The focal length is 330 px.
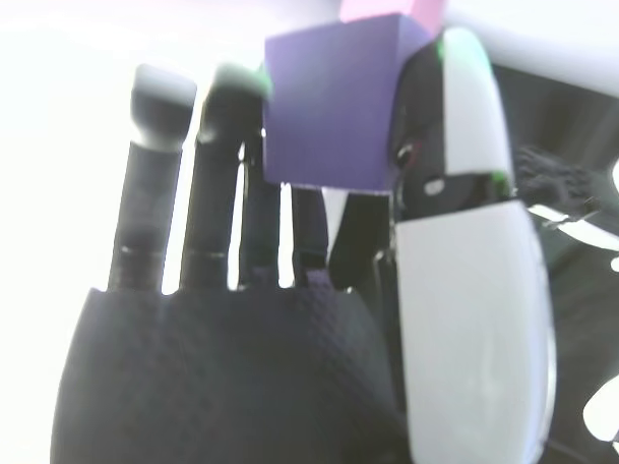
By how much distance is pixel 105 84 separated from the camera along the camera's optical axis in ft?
0.870

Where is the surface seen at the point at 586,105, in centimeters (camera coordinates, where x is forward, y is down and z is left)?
(60.4, -24.6, -53.7)

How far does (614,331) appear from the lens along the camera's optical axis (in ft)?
2.449

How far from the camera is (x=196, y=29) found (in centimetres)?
30.3

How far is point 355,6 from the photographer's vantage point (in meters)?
0.297

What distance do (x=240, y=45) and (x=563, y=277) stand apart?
2.896ft

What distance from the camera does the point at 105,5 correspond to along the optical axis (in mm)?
242

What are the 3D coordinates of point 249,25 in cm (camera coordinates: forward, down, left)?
(34.1, -21.5, 6.3)

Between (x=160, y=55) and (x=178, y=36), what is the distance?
2.5cm

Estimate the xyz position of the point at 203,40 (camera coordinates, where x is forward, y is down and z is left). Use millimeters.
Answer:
(312, -184, 102)

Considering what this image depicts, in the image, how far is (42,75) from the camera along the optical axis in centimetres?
23.1

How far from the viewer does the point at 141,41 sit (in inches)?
10.70

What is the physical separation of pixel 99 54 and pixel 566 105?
2.537ft

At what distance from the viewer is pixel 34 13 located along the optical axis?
21.3 cm

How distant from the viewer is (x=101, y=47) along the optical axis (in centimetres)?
25.2
